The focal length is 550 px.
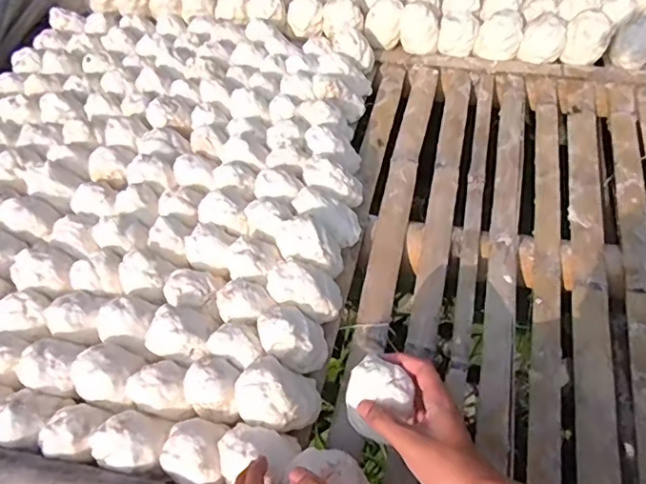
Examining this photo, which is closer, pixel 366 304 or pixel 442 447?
pixel 442 447

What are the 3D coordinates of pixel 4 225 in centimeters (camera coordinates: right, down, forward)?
(-43.7, -2.3, 76.1)

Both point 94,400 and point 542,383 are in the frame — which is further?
point 542,383

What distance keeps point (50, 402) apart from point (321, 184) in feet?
1.47

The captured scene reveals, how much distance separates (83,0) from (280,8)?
446 mm

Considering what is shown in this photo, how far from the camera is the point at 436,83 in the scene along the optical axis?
3.518 ft

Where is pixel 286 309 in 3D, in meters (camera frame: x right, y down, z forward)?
(-0.044, 0.081, 0.665)

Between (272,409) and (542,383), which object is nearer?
(272,409)

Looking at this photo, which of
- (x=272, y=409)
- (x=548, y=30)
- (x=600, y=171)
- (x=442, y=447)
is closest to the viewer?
(x=442, y=447)

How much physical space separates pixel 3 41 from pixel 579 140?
1.08m

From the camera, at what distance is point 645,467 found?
1.996 feet

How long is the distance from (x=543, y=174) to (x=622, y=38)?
1.197ft

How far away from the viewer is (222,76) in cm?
100.6

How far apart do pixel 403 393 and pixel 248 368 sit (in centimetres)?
17.7

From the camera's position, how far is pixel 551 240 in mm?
822

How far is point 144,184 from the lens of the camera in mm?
807

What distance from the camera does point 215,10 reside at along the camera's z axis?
114.9cm

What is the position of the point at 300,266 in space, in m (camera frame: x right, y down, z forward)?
(-0.029, 0.031, 0.710)

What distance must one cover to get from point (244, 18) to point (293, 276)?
677 mm

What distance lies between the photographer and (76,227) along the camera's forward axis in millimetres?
760

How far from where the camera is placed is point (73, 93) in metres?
0.94

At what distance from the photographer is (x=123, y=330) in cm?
66.0

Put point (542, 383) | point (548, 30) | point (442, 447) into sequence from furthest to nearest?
point (548, 30), point (542, 383), point (442, 447)
